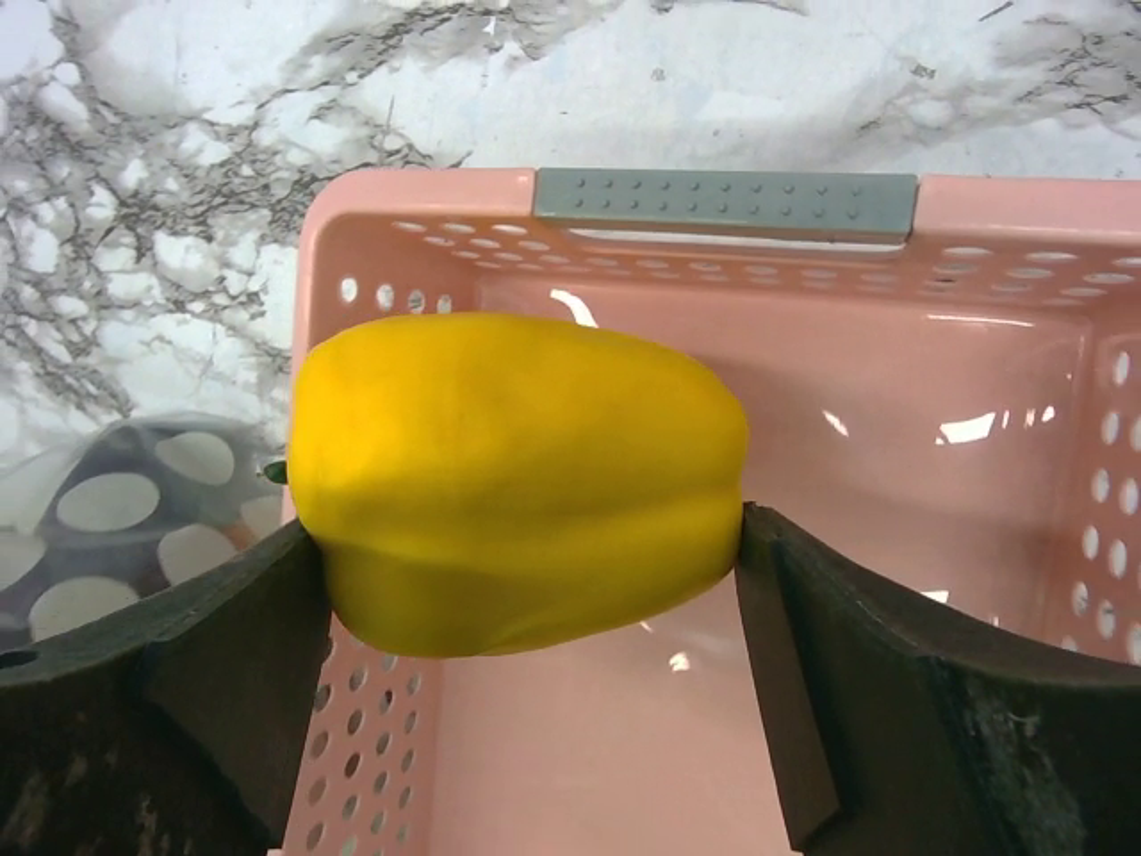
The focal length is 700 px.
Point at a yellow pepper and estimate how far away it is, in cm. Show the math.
Pixel: (512, 482)
Endpoints: (289, 484), (738, 484)
Size in pixels = 738 - 289 = 449 px
Physical size ≈ 8.3 cm
Depth = focal length * physical size / size in pixels = 700 * 8.3 / 449 = 12.9 cm
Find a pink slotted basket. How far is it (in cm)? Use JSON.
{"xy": [933, 370], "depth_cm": 20.5}
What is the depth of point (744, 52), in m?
0.218
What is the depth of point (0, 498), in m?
0.228
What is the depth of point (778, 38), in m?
0.215
